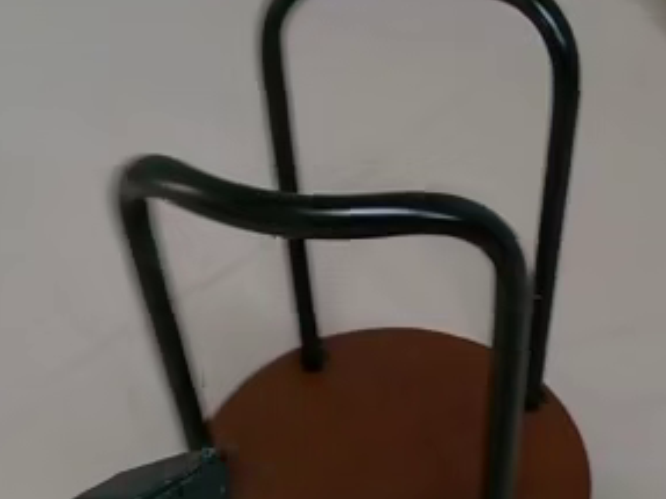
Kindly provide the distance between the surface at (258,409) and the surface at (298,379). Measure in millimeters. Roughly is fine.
14mm

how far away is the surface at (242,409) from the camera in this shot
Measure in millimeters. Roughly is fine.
247mm

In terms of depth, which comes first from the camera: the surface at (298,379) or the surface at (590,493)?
the surface at (590,493)

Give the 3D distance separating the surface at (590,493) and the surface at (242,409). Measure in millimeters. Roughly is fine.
94mm

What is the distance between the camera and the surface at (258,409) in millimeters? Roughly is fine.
246mm

